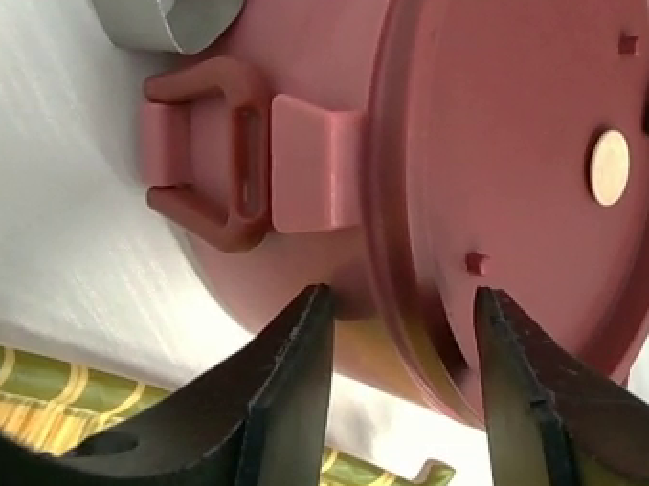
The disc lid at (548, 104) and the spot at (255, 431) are 4.8 in apart.
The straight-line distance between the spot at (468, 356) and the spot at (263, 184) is 2.3 in.
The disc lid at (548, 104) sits 6.9 in from the camera.
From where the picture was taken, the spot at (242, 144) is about 5.7 in away.
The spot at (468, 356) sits 6.3 in from the camera.
